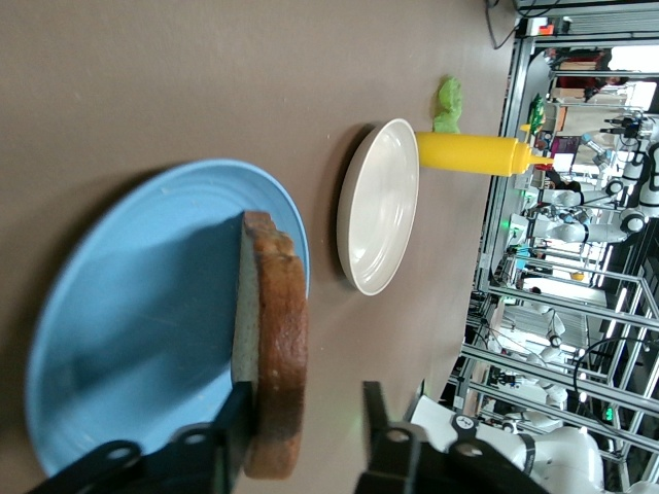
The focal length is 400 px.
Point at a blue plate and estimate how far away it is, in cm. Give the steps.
Pixel: (131, 349)
Opposite edges: (45, 469), (263, 171)
Size in pixels = sqrt((263 - 45)^2 + (469 - 171)^2) = 369 px
Physical size ≈ 17.4 cm
Distance = focal length * physical size / size in pixels = 400 * 17.4 / 369 = 18.9 cm
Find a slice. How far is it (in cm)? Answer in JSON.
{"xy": [269, 357], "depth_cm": 14.6}
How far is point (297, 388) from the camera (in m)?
0.148
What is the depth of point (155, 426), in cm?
22.3
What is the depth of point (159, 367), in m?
0.220
